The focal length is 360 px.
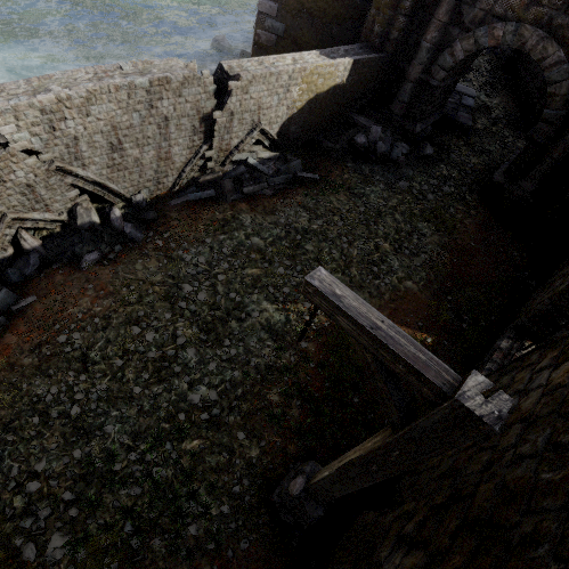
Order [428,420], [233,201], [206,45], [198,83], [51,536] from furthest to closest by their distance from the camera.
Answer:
[206,45]
[233,201]
[198,83]
[51,536]
[428,420]

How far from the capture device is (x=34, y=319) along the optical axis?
7011 mm

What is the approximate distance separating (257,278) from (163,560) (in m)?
5.38

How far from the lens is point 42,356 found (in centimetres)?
657

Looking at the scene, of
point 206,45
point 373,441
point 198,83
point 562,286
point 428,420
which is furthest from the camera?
point 206,45

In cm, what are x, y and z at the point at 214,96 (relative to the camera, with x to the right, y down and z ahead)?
(-170, -454, 887)

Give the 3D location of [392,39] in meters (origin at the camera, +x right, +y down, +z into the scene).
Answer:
(3.07, -6.99, 10.77)

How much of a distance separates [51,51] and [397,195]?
1928cm

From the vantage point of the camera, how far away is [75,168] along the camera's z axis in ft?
24.5

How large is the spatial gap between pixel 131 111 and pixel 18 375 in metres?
5.62

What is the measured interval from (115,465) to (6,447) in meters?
1.80

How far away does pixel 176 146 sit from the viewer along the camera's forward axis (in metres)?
8.78

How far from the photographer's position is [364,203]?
1046 centimetres

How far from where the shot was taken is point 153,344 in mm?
7038

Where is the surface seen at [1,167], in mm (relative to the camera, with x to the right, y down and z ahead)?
(-5207, -2153, 6507)

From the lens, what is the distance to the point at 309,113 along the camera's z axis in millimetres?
10633

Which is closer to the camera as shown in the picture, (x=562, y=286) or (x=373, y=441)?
(x=373, y=441)

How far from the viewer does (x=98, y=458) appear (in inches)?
227

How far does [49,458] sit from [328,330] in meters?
5.51

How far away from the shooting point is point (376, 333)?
2.54m

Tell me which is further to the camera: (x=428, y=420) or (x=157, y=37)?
(x=157, y=37)

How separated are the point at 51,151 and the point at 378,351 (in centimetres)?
753

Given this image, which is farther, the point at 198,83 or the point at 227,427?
the point at 198,83
